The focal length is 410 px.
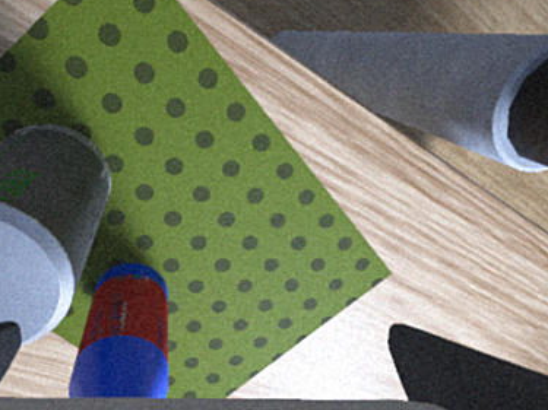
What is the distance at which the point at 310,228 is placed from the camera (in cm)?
30.2

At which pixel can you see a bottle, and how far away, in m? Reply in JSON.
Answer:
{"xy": [124, 337], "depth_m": 0.210}

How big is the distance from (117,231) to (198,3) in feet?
0.492

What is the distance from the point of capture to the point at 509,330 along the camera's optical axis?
0.398 metres

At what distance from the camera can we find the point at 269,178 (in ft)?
0.915

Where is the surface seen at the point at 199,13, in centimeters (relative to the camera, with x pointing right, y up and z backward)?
(-4.3, 10.8, -23.0)

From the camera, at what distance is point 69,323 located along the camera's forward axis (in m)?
0.285

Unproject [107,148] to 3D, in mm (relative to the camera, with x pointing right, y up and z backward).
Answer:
(-103, 35, -245)

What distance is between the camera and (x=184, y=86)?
0.242 metres

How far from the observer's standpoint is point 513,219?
34.4 cm

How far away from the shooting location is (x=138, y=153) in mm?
251

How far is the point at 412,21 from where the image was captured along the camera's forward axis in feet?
3.112
